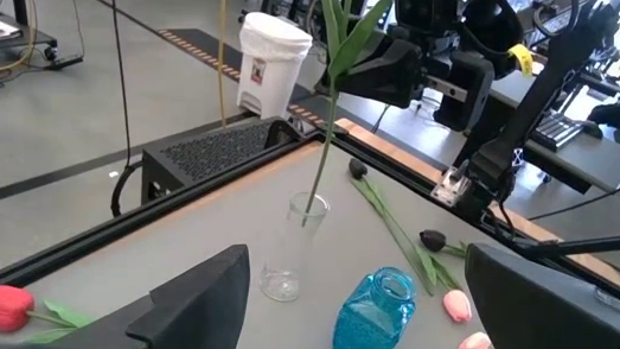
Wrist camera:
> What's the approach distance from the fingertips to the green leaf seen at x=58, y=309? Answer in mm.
227 mm along the approach axis.
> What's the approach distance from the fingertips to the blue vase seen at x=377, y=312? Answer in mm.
230 mm along the approach axis.
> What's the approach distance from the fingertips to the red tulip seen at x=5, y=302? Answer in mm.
209 mm along the approach axis.
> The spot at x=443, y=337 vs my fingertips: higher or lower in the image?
The spot at x=443, y=337 is lower in the image.
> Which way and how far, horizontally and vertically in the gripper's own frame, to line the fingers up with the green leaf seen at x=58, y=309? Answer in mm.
It's 276 mm to the left and 180 mm down in the gripper's frame.
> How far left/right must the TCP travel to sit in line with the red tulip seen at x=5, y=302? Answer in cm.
That's 31.1 cm to the left.
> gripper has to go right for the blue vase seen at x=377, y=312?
Yes
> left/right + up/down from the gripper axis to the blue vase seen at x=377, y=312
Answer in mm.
In the gripper's frame, pointing the fingers straight at the blue vase seen at x=377, y=312 calls for a shift of 46 mm to the right and 184 mm down.
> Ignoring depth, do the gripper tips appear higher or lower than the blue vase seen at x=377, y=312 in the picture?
The gripper tips are higher in the picture.
